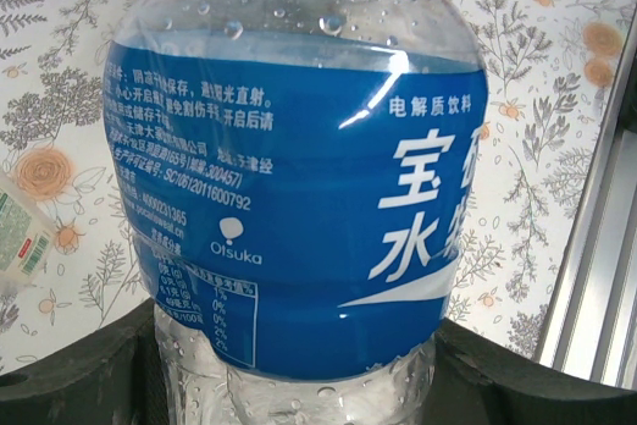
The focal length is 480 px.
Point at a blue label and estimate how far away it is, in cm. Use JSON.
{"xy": [294, 194], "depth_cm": 6.3}
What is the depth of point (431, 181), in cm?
6.7
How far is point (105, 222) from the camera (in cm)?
34.1
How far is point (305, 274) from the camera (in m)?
0.068
